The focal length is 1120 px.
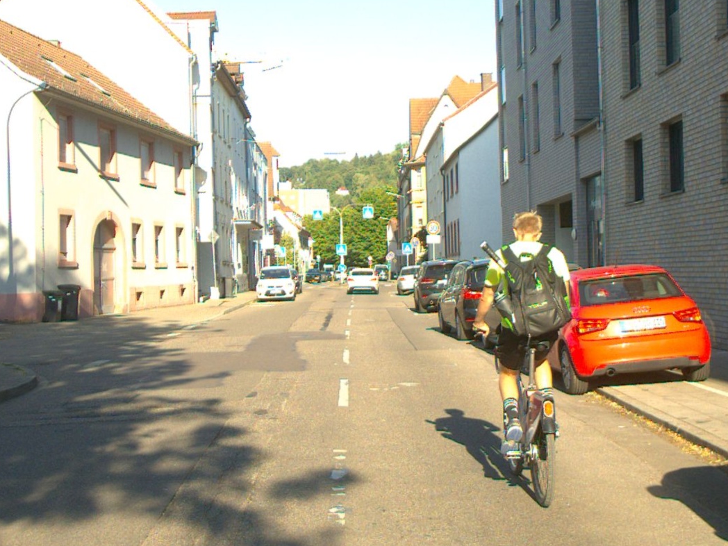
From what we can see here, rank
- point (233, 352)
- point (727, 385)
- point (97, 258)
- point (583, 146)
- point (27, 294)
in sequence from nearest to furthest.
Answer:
point (727, 385) < point (233, 352) < point (583, 146) < point (27, 294) < point (97, 258)

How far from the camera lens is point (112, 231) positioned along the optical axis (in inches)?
1559

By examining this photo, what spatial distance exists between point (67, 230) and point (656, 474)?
2949 cm

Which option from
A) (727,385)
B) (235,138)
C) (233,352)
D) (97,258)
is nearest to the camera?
(727,385)

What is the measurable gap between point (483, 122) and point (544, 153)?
1439 inches

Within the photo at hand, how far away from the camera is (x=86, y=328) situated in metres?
31.2

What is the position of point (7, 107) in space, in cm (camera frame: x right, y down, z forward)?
(-1062, -471, 3279)

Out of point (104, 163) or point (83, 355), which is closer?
point (83, 355)

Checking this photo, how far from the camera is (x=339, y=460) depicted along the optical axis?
347 inches

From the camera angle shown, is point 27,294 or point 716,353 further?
point 27,294

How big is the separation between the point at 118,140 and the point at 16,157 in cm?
704

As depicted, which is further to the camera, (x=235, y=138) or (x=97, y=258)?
(x=235, y=138)

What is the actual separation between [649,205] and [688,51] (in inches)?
141

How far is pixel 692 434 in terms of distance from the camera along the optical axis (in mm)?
10264

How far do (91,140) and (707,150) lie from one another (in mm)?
23850

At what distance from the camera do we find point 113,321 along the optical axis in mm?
33868

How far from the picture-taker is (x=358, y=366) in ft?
57.3

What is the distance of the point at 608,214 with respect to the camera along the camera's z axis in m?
25.0

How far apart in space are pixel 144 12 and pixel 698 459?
42.6m

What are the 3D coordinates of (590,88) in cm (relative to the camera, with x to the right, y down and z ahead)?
(564, -438, 2833)

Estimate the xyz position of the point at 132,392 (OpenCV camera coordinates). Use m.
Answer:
(-3.01, 1.48, 14.43)

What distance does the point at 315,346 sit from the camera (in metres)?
22.1

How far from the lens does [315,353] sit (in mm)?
20368
